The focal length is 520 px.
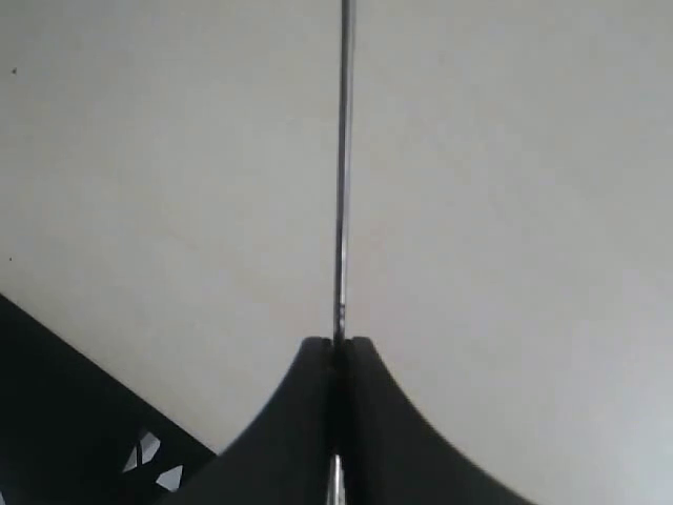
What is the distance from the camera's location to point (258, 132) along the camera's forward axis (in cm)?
22.6

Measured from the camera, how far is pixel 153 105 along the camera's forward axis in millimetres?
226

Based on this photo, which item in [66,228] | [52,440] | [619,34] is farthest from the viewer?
[52,440]

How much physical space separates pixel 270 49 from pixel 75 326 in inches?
6.18

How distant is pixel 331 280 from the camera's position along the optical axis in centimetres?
23.7

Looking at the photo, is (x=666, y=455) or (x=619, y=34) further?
(x=666, y=455)

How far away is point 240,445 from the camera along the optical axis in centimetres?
7.4

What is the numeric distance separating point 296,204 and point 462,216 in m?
0.074

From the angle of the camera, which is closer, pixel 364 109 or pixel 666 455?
pixel 364 109

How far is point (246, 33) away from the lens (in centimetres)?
21.9

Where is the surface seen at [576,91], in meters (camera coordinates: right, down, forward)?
(0.101, -0.059, 0.218)

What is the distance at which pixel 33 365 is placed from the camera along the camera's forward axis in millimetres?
251

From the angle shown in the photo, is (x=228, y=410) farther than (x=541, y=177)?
Yes

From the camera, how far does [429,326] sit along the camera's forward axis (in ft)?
0.785

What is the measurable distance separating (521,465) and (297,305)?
0.433 feet

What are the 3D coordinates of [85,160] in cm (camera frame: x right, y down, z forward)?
(-11.1, -3.2, 23.2)

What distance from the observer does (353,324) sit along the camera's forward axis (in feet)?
0.789

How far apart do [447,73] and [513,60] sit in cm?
2.7

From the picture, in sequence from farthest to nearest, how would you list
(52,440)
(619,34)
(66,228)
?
(52,440) > (66,228) > (619,34)

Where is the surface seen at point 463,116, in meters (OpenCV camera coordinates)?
(0.055, -0.050, 0.222)

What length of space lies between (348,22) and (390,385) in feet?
0.551

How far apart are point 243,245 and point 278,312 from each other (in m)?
0.035

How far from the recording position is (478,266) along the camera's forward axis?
0.233 meters
